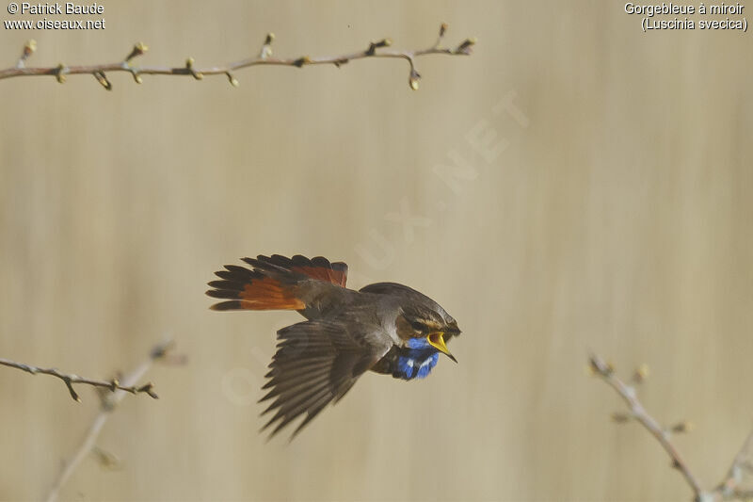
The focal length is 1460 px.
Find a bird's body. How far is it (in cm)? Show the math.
Position in the image: (333, 331)
Endpoints: (213, 306), (454, 359)
Span in the image = √((454 - 213)² + (359 - 306)²) = 247 px
True span ≈ 12.3 cm
Depth = focal length × true span / span in the image = 1460 × 12.3 / 247 = 72.7 cm
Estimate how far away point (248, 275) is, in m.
0.785
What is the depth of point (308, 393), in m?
0.696
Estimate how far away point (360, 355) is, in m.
0.724
